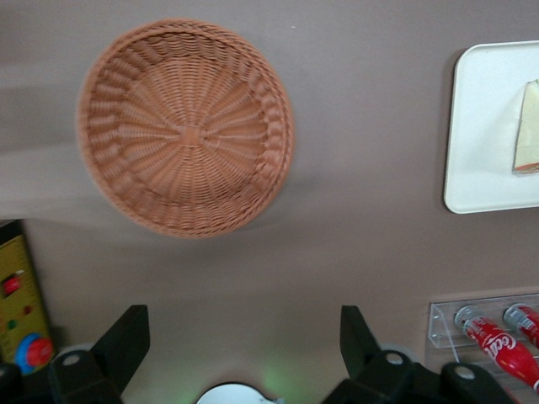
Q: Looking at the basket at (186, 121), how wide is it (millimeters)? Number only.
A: 289
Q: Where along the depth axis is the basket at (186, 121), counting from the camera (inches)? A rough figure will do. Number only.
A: 19
